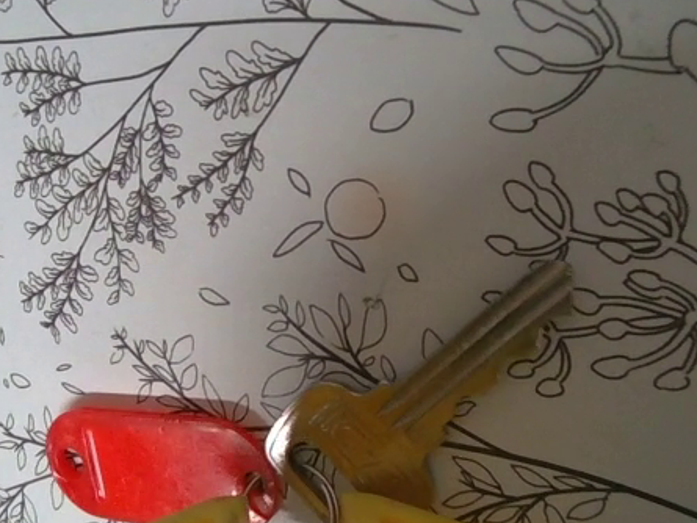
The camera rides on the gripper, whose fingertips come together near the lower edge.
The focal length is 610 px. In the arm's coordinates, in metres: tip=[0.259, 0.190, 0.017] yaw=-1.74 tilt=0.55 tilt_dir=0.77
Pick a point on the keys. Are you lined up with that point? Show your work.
Keys: at (158, 465)
Spot straight below the gripper: (309, 508)
Offset right in the image ≈ -0.028 m
Offset up in the image ≈ 0.002 m
Image right, in the arm's axes = (cos(yaw), sin(yaw)) = (cos(-1.74), sin(-1.74)) = (-0.168, -0.986)
Image up, in the arm's axes = (-sin(yaw), cos(yaw)) = (0.986, -0.168)
Move = offset right × image right + offset up × image up = -0.028 × (-0.168, -0.986) + 0.002 × (0.986, -0.168) = (0.007, 0.027) m
Goal = tip + move = (0.259, 0.190) + (0.007, 0.027) = (0.266, 0.217) m
Distance to move = √(0.007² + 0.027²) = 0.028 m
Lined up (within 0.02 m)? 0.028 ≥ 0.02, so no
